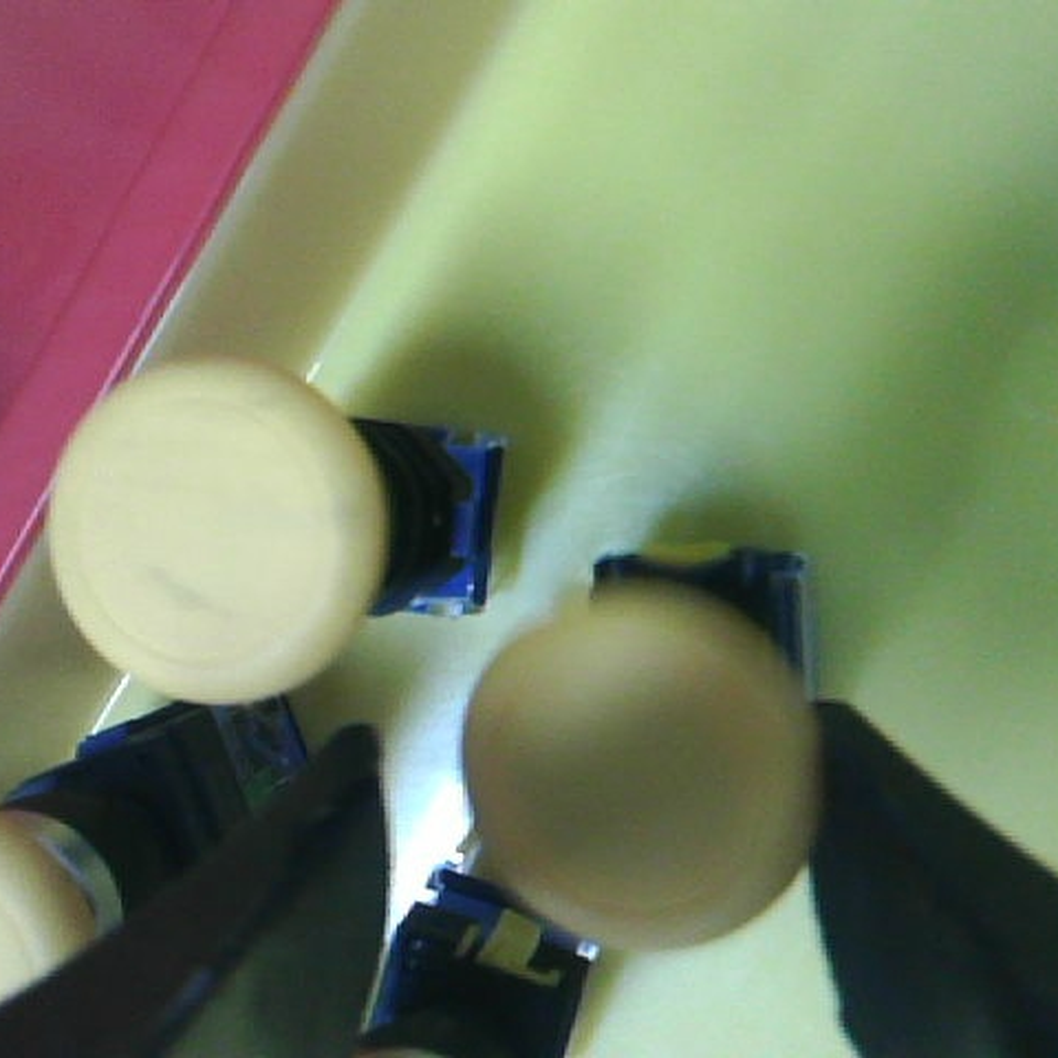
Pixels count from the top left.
Prompt: 0.02 m wide hole, the yellow button pass or not
Response: Nope.

Prompt: Is the yellow button or the yellow tray the nearer one?
Response: That would be the yellow button.

